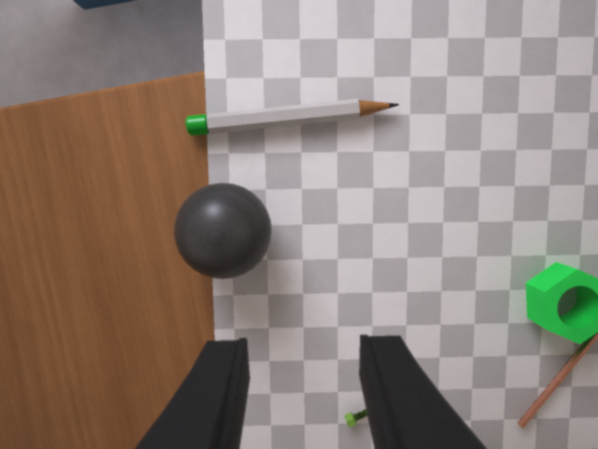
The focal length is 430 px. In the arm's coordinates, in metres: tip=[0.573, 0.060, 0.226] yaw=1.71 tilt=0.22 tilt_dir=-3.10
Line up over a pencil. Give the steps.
Pencil: pixel (282, 116)
Spot straight below the gripper: (295, 244)
Offset right in the image ≈ -0.004 m
Offset up in the image ≈ 0.061 m
Image right, in the arm's axes = (cos(yaw), sin(yaw)) = (cos(1.71), sin(1.71)) = (-0.139, 0.990)
Image up, in the arm's axes = (-sin(yaw), cos(yaw)) = (-0.990, -0.139)
Move = offset right × image right + offset up × image up = -0.004 × (-0.139, 0.990) + 0.061 × (-0.990, -0.139) = (-0.060, -0.012) m
Goal = tip + move = (0.573, 0.060) + (-0.060, -0.012) = (0.513, 0.048) m
Distance to move = √((-0.060)² + (-0.012)²) = 0.061 m
Already lined up (within 0.02 m)? 0.061 ≥ 0.02, so no
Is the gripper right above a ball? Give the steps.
Ball: pixel (222, 230)
Spot straight below the gripper: (295, 244)
Offset right in the image ≈ -0.028 m
Offset up in the image ≈ 0.013 m
Image right, in the arm's axes = (cos(yaw), sin(yaw)) = (cos(1.71), sin(1.71)) = (-0.139, 0.990)
Image up, in the arm's axes = (-sin(yaw), cos(yaw)) = (-0.990, -0.139)
Move = offset right × image right + offset up × image up = -0.028 × (-0.139, 0.990) + 0.013 × (-0.990, -0.139) = (-0.009, -0.030) m
Goal = tip + move = (0.573, 0.060) + (-0.009, -0.030) = (0.564, 0.030) m
Distance to move = √((-0.009)² + (-0.030)²) = 0.031 m
Lined up (within 0.02 m)? 0.031 ≥ 0.02, so no
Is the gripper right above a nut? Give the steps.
Nut: pixel (548, 297)
Spot straight below the gripper: (295, 244)
Offset right in the image ≈ 0.118 m
Offset up in the image ≈ -0.027 m
Image right, in the arm's axes = (cos(yaw), sin(yaw)) = (cos(1.71), sin(1.71)) = (-0.139, 0.990)
Image up, in the arm's axes = (-sin(yaw), cos(yaw)) = (-0.990, -0.139)
Move = offset right × image right + offset up × image up = 0.118 × (-0.139, 0.990) + (-0.027) × (-0.990, -0.139) = (0.010, 0.121) m
Goal = tip + move = (0.573, 0.060) + (0.010, 0.121) = (0.583, 0.181) m
Distance to move = √(0.010² + 0.121²) = 0.121 m
Lined up (within 0.02 m)? 0.121 ≥ 0.02, so no
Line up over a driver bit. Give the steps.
Driver bit: pixel (557, 381)
Spot straight below the gripper: (295, 244)
Offset right in the image ≈ 0.134 m
Offset up in the image ≈ -0.076 m
Image right, in the arm's axes = (cos(yaw), sin(yaw)) = (cos(1.71), sin(1.71)) = (-0.139, 0.990)
Image up, in the arm's axes = (-sin(yaw), cos(yaw)) = (-0.990, -0.139)
Move = offset right × image right + offset up × image up = 0.134 × (-0.139, 0.990) + (-0.076) × (-0.990, -0.139) = (0.057, 0.143) m
Goal = tip + move = (0.573, 0.060) + (0.057, 0.143) = (0.630, 0.203) m
Distance to move = √(0.057² + 0.143²) = 0.154 m
Already lined up (within 0.02 m)? 0.154 ≥ 0.02, so no
